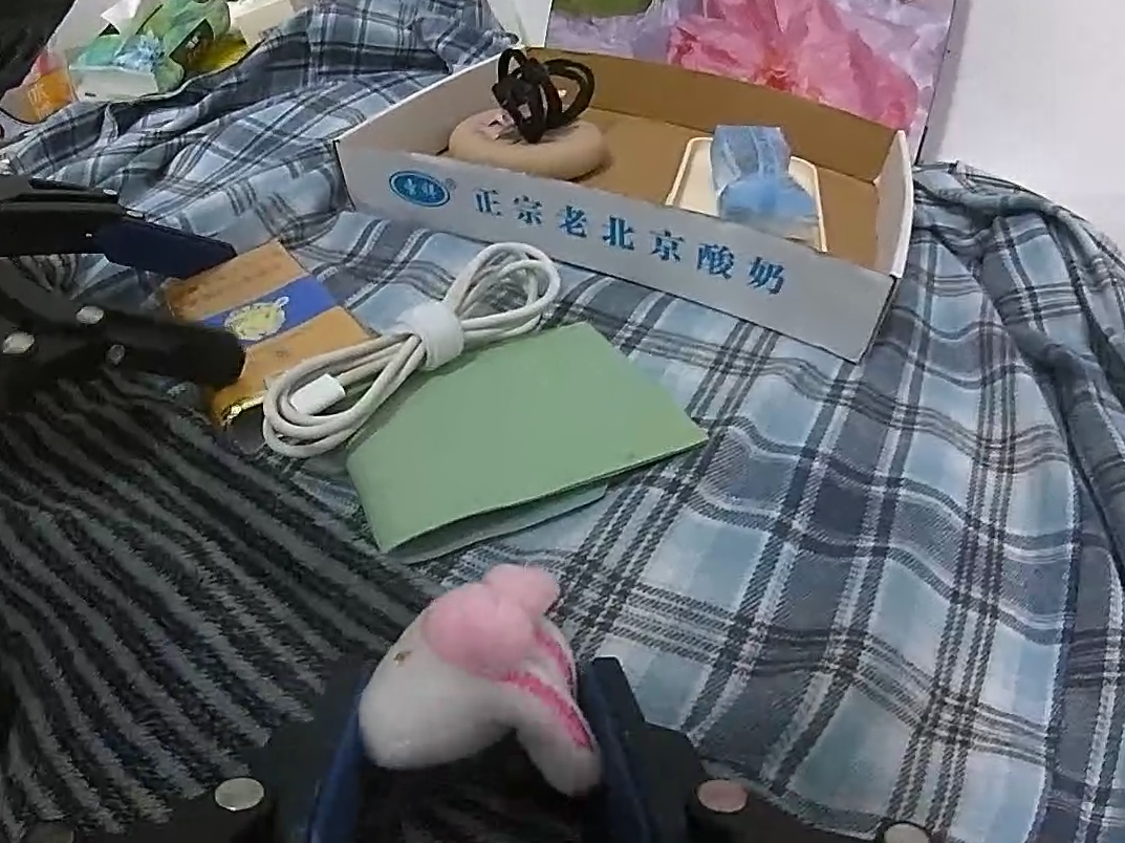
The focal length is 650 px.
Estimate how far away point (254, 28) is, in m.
0.444
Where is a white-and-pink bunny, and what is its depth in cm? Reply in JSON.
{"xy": [474, 698], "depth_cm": 9.7}
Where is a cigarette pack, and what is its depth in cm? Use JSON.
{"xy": [264, 312], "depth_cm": 20.8}
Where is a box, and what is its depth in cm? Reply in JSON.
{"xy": [630, 246], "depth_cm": 21.9}
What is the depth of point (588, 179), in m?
0.288
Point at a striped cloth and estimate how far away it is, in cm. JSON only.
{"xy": [158, 563], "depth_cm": 14.2}
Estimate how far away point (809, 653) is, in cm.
13.3
